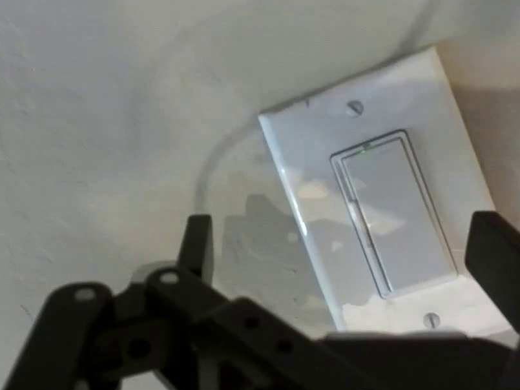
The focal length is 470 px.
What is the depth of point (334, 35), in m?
0.204
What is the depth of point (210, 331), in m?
0.091
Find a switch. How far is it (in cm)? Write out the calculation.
Pixel: (398, 212)
Opposite edges: (368, 143), (419, 286)
Span in the image = sqrt((419 - 368)**2 + (286 - 143)**2) = 152 px
Real span ~ 6.4 cm
Distance = focal length * real span / span in the image = 470 * 6.4 / 152 = 19.8 cm
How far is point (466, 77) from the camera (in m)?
0.196
